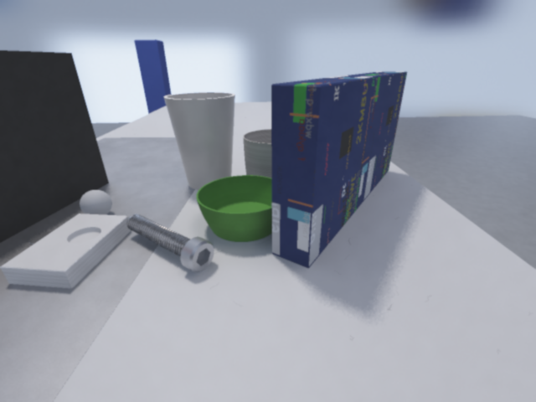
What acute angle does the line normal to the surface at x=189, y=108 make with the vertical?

Approx. 84°

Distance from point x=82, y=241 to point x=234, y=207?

Approx. 13.6 centimetres

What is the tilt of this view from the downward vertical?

Approx. 64°

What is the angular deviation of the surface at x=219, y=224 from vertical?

Approx. 16°

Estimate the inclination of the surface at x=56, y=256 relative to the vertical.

Approx. 90°

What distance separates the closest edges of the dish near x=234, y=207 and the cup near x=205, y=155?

Approx. 4.6 centimetres

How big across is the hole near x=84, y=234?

Approx. 2.5 centimetres

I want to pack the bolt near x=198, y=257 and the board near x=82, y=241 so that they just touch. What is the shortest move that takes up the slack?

Approx. 0.5 centimetres

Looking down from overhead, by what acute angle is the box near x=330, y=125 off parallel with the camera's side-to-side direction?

Approx. 56°

